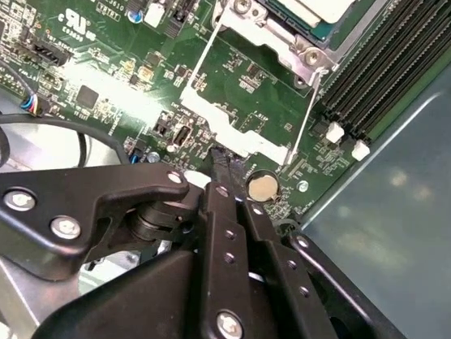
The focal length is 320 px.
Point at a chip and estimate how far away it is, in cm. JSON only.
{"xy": [87, 97], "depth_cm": 18.9}
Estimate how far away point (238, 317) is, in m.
0.066
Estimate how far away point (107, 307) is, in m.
0.062
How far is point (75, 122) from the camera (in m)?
0.192
